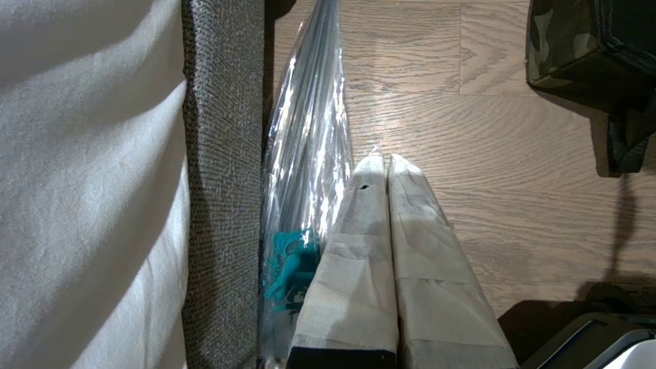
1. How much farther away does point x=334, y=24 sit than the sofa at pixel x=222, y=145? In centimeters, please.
25.8cm
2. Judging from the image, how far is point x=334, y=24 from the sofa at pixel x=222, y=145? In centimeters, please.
33.6cm
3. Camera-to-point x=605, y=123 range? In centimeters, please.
58.2cm
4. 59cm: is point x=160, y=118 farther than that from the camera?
no
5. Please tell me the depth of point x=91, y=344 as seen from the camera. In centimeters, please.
18.7cm
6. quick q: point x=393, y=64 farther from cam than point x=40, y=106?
yes
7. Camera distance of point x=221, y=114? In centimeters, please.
34.2cm
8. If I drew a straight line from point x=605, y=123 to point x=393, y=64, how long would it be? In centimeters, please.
30.8cm
